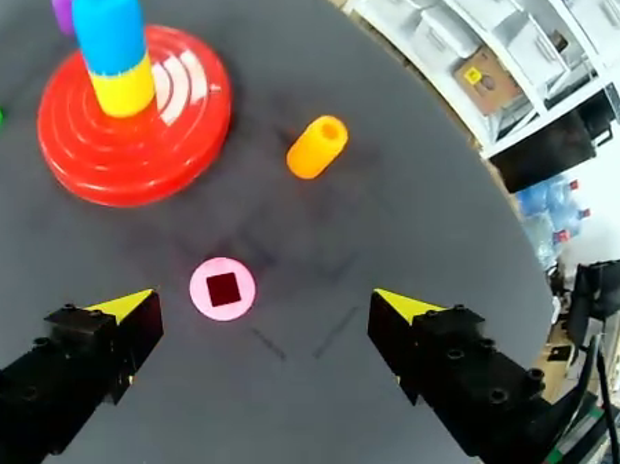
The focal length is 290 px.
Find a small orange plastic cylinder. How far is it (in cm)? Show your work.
Location: (321, 143)
Edges: (303, 133), (331, 162)
Size in the image = √((331 - 303)² + (162 - 133)²) = 40 px
Real size ≈ 2.8 cm
Depth = focal length · real size / size in the image = 290 · 2.8 / 40 = 20.3 cm
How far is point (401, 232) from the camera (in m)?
0.24
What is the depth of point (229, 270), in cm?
14.9
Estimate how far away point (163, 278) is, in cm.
18.9
